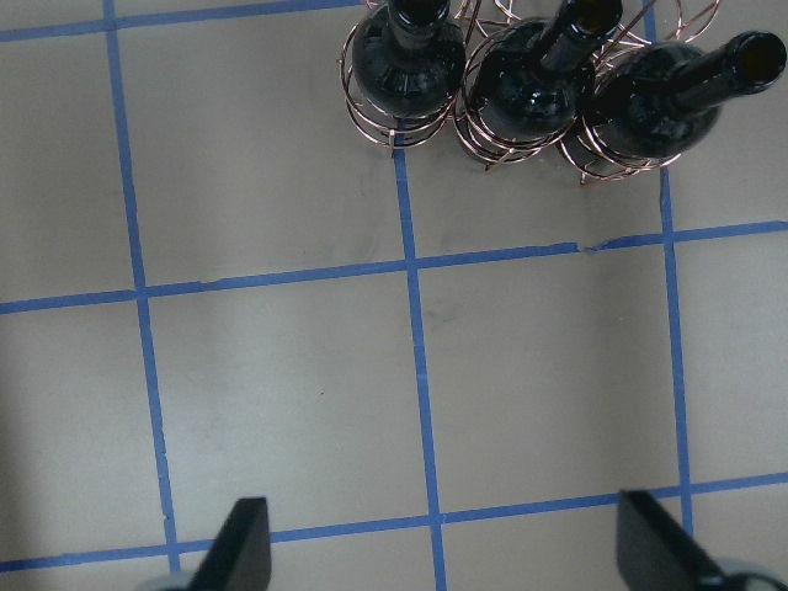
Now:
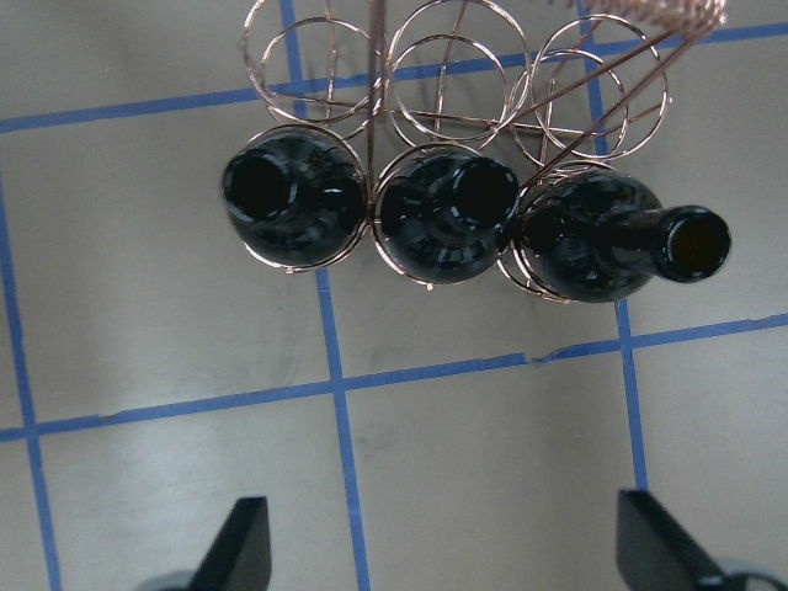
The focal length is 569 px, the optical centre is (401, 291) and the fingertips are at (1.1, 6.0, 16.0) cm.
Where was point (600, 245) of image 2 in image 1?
[667, 96]
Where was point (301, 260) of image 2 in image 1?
[409, 109]
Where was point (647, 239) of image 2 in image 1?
[715, 65]
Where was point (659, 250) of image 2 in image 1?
[729, 70]
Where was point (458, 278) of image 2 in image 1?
[537, 137]
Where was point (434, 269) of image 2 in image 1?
[522, 119]
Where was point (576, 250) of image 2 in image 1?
[646, 107]
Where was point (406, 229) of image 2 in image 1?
[503, 85]
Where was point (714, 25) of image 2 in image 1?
out of view
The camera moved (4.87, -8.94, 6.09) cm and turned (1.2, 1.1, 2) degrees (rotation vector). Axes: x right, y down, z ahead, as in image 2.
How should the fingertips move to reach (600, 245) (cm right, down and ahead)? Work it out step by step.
Match in image 1: (667, 96)
Lens distortion: small
Without the rotation = (667, 96) rotated by (-1.2, -1.1, -2) degrees = (645, 102)
Disparity in y = 102 − 245 = -143 px
Pixels from centre = 102 − 291 = -189 px
Depth = (focal length × move down − pixels from centre × move ahead) / disparity = (569 × (-8.94) − (-189) × 6.09) / (-143) = (-5086.86 − (-1151.01)) / (-143) = -3935.85 / (-143) = 27.5 cm
Right of the camera = (x − centre x) × depth / focal length = (600 − 401) × 27.5 / 569 = 9.6 cm
Down from the camera = (y − centre y) × depth / focal length = (245 − 291) × 27.5 / 569 = -2.2 cm
Offset = (right, down, depth) − fingertips = (9.6, -2.2, 27.5) − (1.1, 6.0, 16.0) = (8.5, -8.2, 11.5) cm
Would closing now pinch that exact spot? no
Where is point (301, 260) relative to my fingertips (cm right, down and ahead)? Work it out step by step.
Match in image 1: (409, 109)
Lens distortion: small
Without the rotation = (409, 109) rotated by (-1.2, -1.1, -2) degrees = (392, 122)
Disparity in y = 122 − 260 = -138 px
Pixels from centre = 122 − 291 = -169 px
Depth = (focal length × move down − pixels from centre × move ahead) / disparity = (569 × (-8.94) − (-169) × 6.09) / (-138) = (-5086.86 − (-1029.21)) / (-138) = -4057.65 / (-138) = 29.4 cm
Right of the camera = (x − centre x) × depth / focal length = (301 − 401) × 29.4 / 569 = -5.2 cm
Down from the camera = (y − centre y) × depth / focal length = (260 − 291) × 29.4 / 569 = -1.6 cm
Offset = (right, down, depth) − fingertips = (-5.2, -1.6, 29.4) − (1.1, 6.0, 16.0) = (-6.3, -7.6, 13.4) cm
Would closing now pinch that exact spot? no
